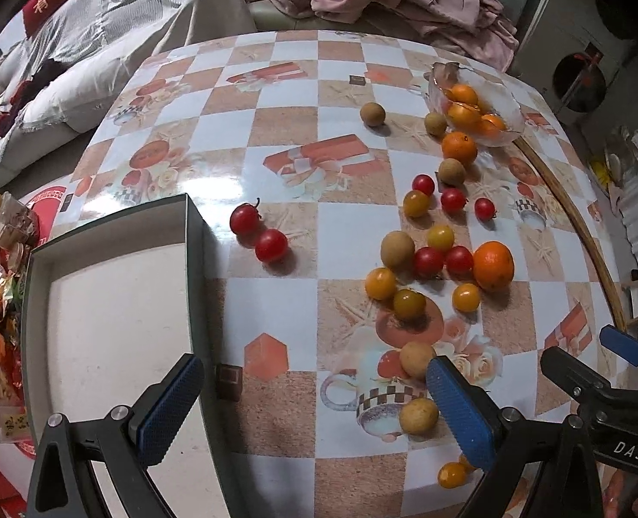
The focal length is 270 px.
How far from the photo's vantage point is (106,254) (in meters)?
0.19

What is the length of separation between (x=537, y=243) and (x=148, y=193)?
0.39m

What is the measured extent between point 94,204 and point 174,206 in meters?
0.14

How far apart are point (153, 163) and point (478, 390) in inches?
12.36

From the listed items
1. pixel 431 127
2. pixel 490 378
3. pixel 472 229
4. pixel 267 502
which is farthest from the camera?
pixel 431 127

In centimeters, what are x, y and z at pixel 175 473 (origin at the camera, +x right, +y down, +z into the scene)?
(-10.7, 15.6, 12.8)

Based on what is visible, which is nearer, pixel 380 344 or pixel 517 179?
pixel 380 344

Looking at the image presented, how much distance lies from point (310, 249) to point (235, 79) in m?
0.27

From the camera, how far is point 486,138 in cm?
22.9

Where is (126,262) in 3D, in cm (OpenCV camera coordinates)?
(-16.5, 0.0, 18.7)

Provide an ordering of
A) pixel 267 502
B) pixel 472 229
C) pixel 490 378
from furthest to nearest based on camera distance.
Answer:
1. pixel 472 229
2. pixel 490 378
3. pixel 267 502

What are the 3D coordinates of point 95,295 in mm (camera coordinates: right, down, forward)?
(-198, 28, 174)

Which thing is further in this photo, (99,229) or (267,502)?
(99,229)

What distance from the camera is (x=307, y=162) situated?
0.23 meters

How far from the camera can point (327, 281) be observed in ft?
0.62

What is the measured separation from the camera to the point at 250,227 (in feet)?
0.62

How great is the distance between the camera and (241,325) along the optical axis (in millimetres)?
176

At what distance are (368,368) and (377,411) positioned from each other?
0.03 meters

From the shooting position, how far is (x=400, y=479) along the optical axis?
5.42 inches

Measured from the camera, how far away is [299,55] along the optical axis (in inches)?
11.98

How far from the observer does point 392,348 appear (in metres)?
0.17

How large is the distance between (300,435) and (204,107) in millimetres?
341
